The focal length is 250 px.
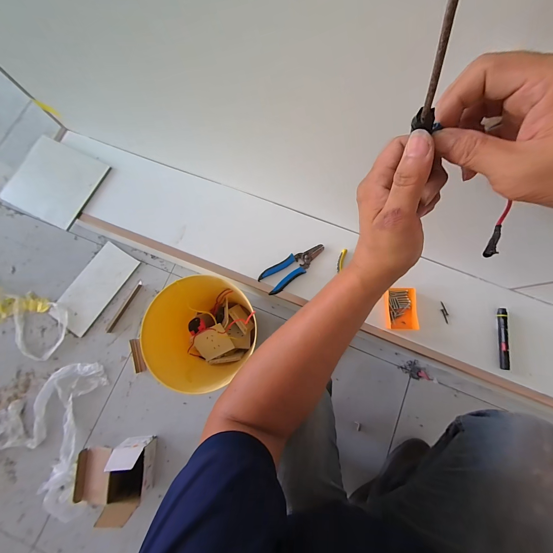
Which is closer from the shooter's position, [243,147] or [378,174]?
[378,174]

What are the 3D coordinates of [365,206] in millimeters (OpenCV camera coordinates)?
(82, -63, 226)

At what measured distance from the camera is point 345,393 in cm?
71.8

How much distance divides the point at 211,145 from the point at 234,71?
199 mm

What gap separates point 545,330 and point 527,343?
4.6cm

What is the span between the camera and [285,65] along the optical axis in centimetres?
70.0

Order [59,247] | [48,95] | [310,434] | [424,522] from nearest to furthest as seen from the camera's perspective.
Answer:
[310,434]
[424,522]
[48,95]
[59,247]

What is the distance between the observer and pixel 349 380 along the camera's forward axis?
2.395ft

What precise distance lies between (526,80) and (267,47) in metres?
0.746

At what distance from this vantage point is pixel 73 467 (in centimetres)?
63.8

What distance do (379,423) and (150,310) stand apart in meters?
0.672

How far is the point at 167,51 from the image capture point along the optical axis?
1.842 ft

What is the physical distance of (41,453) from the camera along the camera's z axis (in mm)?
644

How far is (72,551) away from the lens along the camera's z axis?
23.04 inches

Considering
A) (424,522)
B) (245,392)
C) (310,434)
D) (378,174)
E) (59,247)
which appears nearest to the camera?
(378,174)

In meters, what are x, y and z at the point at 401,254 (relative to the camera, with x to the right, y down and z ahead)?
(0.105, -0.018, 0.208)

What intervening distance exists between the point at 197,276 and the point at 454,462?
591 mm

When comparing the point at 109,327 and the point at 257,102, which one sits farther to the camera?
the point at 109,327

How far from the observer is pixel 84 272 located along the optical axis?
0.871m

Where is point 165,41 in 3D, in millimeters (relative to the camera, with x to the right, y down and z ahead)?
(-247, -523, 551)

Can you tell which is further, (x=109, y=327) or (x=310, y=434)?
(x=109, y=327)

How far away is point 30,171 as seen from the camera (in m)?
0.662

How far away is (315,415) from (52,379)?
81.1cm
